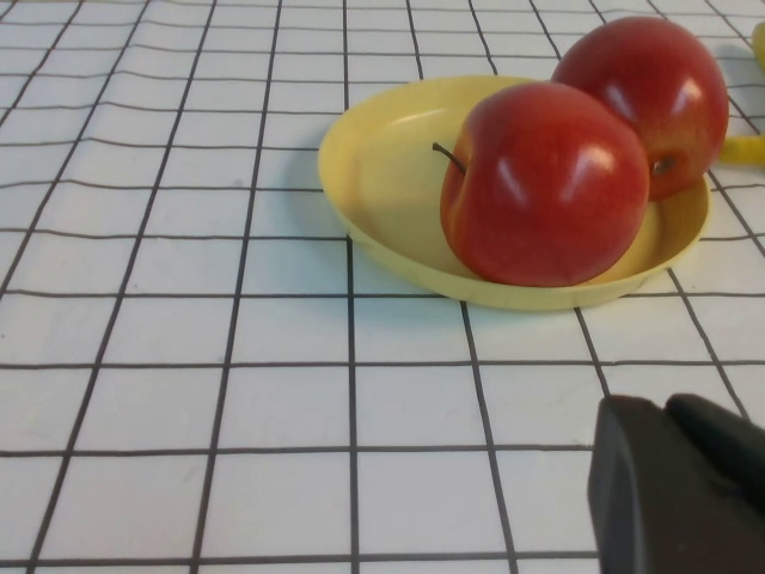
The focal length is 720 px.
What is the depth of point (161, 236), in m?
0.33
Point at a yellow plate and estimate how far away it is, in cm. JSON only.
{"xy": [380, 172], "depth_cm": 37.2}
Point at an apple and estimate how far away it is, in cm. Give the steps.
Position in the image: (641, 65)
Opposite edges: (599, 28), (711, 163)
Size in pixels = √((711 − 599)² + (163 − 28)²) = 175 px
Actual size ≈ 7.8 cm
Depth = focal length × actual size ÷ size in pixels = 720 × 7.8 ÷ 175 = 32.1 cm
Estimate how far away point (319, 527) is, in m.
0.23
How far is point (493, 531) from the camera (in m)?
0.23
